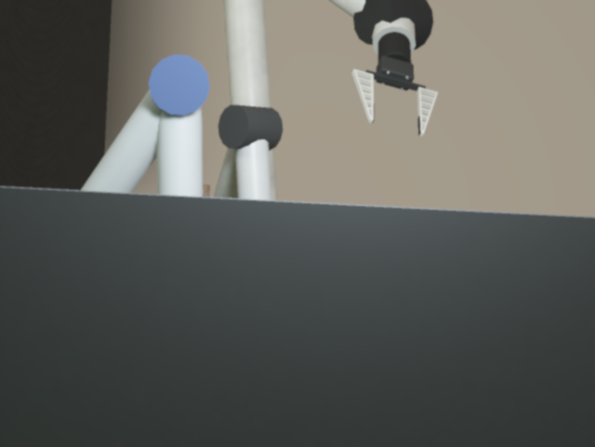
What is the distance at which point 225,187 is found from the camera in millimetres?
1956

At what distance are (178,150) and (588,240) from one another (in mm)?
698

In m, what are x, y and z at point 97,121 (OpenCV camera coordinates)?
(-1.169, -0.594, 6.945)

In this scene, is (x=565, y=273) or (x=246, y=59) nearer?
(x=565, y=273)

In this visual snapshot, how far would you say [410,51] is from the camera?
2.05 m

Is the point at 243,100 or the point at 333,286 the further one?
the point at 243,100

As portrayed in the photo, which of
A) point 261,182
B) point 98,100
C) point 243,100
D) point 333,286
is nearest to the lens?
point 333,286

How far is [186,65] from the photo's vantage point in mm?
1665

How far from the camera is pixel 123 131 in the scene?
5.653 ft

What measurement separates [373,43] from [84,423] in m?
1.15

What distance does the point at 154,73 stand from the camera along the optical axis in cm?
166.0

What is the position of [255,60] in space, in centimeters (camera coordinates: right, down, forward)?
(-7.7, -29.8, 217.7)

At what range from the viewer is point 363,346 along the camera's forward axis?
1143 mm

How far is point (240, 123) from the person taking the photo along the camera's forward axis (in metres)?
1.84

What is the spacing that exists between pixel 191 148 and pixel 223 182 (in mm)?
266

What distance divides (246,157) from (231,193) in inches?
5.04

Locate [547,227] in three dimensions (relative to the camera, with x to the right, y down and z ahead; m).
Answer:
(0.244, 0.004, 1.162)

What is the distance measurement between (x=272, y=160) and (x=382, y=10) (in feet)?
1.11

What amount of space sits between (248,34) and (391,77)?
319 millimetres

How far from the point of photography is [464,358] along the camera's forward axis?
1.16m

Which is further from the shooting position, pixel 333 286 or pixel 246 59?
pixel 246 59

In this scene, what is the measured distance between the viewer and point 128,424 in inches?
43.81

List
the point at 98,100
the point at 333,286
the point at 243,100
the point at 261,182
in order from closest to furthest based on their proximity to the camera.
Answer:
the point at 333,286 → the point at 261,182 → the point at 243,100 → the point at 98,100
